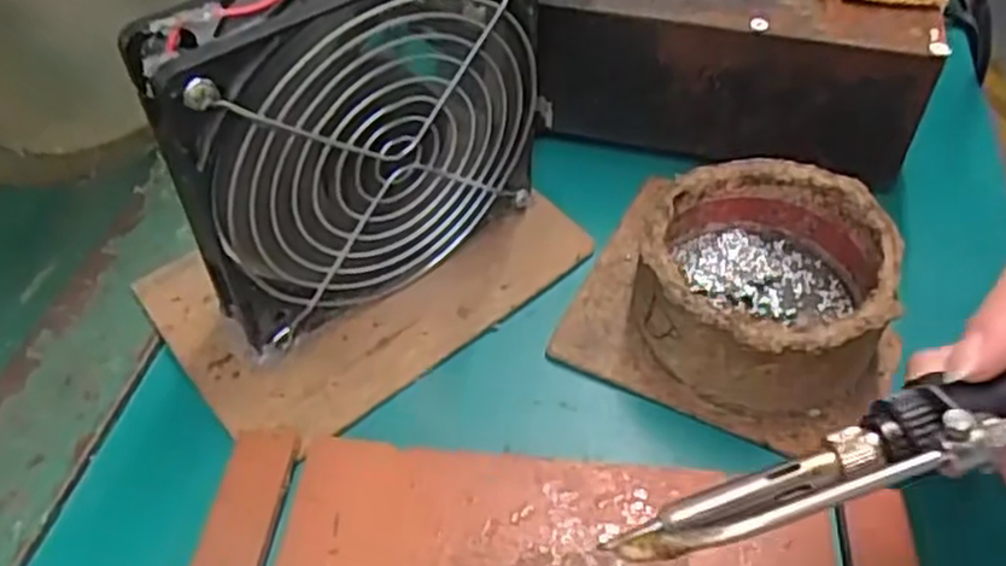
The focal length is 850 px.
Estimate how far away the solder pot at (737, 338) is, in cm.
28.9
